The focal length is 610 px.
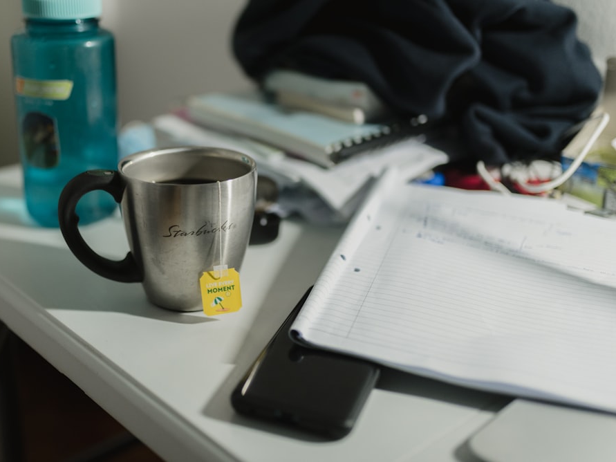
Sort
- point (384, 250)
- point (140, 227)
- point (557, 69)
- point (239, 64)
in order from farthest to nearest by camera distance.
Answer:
1. point (239, 64)
2. point (557, 69)
3. point (384, 250)
4. point (140, 227)

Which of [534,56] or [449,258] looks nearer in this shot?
[449,258]

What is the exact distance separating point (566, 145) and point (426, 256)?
0.98 ft

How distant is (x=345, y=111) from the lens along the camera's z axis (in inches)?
27.3

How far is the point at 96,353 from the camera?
1.26ft

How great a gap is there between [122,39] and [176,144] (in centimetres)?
60

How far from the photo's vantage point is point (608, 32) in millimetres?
652

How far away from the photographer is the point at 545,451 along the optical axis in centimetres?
31

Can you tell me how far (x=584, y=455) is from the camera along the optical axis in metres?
0.31

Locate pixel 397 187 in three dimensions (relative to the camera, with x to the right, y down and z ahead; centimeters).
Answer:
(9, -4, 60)

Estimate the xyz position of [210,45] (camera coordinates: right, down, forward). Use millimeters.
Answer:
(-169, -321, 1062)

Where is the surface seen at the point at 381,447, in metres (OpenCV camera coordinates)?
(0.04, 0.11, 0.31)

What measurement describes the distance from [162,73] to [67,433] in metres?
0.67

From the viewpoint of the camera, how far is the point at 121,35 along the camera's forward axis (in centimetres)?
118

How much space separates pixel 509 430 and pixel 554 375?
0.15 ft

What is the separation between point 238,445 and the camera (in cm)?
30

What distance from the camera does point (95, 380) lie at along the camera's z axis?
38 centimetres

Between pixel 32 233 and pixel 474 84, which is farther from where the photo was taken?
pixel 474 84

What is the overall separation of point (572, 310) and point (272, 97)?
19.4 inches

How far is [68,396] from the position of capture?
106cm

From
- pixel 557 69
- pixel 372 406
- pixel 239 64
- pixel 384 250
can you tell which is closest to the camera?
pixel 372 406

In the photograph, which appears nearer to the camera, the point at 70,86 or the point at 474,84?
the point at 70,86

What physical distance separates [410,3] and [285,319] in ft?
1.30
